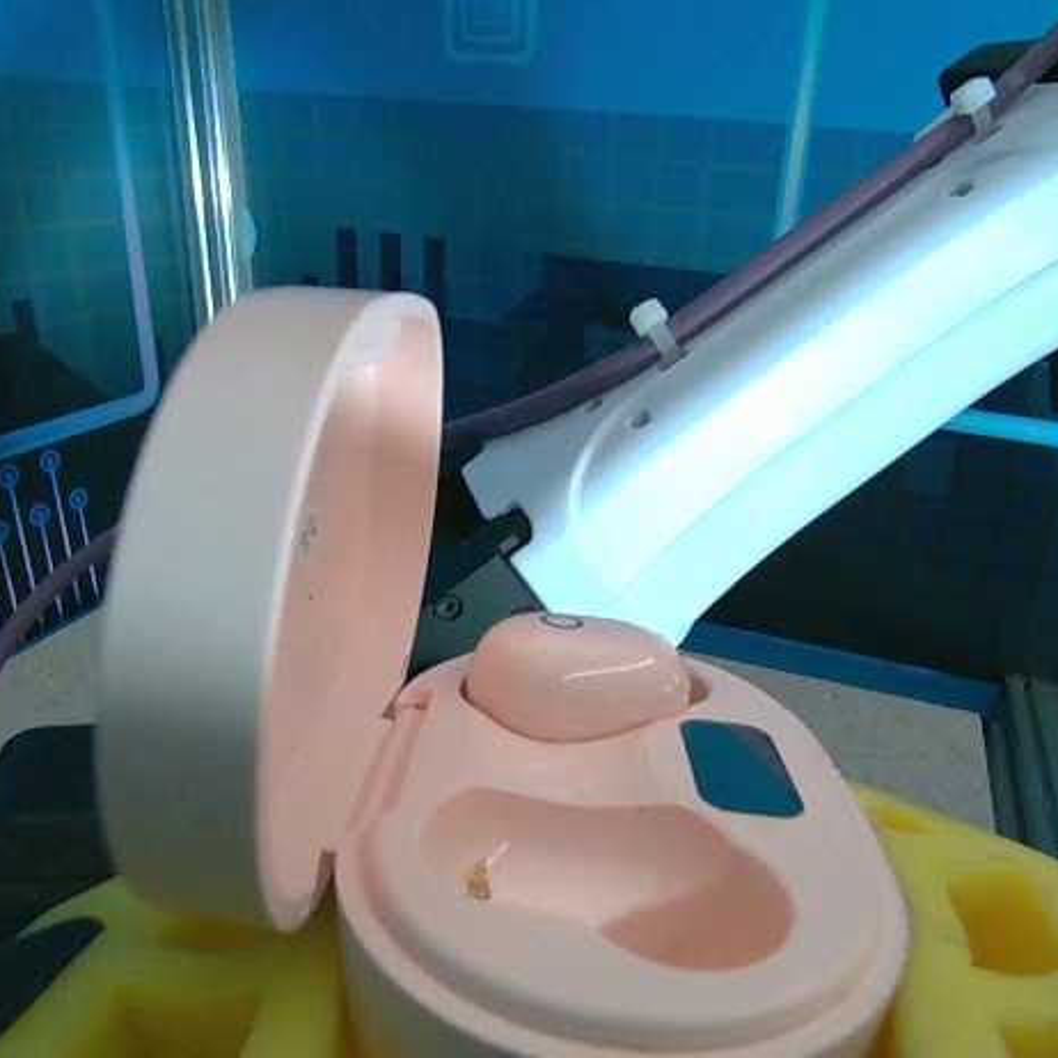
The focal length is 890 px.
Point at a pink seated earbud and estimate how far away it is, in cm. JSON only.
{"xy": [575, 676], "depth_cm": 8.8}
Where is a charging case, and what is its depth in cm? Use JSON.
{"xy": [555, 978], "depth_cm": 5.7}
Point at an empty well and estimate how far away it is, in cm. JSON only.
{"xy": [626, 864], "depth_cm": 7.1}
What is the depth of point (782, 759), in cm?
8.3
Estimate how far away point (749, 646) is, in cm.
76.6
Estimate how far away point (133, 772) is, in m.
0.06
